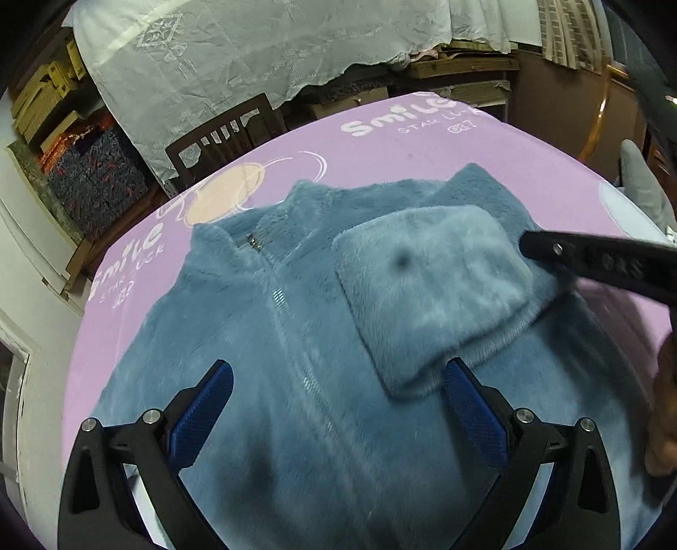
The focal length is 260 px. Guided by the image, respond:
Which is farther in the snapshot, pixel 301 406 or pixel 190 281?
pixel 190 281

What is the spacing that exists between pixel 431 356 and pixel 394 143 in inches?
13.08

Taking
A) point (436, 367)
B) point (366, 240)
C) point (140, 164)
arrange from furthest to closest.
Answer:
point (140, 164) → point (366, 240) → point (436, 367)

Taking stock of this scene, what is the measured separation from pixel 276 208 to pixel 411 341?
0.610ft

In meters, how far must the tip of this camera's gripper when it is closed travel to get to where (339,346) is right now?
0.029

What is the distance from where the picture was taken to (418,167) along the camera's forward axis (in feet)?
0.930

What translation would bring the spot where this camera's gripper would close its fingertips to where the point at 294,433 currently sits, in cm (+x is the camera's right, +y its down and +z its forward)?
(-2.5, 5.0, 0.1)

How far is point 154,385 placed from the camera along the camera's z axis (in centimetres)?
16.7

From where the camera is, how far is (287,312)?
18.6cm

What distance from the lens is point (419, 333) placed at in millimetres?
125

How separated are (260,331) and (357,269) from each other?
8.3cm

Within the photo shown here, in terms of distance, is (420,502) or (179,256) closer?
(420,502)

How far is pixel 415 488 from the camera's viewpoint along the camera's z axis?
0.097 meters

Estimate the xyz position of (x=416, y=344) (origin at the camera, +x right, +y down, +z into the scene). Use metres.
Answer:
(0.039, 0.029, 0.124)

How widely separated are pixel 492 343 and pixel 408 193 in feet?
0.497

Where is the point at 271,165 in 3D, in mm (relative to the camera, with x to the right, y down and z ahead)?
(-111, -200, 385)

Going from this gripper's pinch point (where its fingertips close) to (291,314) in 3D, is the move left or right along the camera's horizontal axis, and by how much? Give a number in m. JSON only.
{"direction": "left", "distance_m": 0.034}

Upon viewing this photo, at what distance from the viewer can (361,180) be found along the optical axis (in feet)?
0.965

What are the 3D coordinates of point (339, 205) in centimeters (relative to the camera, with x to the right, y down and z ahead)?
(0.1, -7.6, 23.5)

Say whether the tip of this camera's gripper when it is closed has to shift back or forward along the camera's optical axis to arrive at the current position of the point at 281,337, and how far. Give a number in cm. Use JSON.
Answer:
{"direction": "forward", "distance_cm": 4.3}

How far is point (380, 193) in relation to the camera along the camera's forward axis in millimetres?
228

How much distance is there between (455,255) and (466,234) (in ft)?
0.057

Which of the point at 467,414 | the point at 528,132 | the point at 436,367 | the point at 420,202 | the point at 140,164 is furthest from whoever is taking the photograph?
the point at 528,132

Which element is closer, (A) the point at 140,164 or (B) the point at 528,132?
(A) the point at 140,164

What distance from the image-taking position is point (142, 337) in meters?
0.204

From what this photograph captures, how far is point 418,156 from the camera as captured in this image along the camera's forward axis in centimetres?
30.0

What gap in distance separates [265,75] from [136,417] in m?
1.036
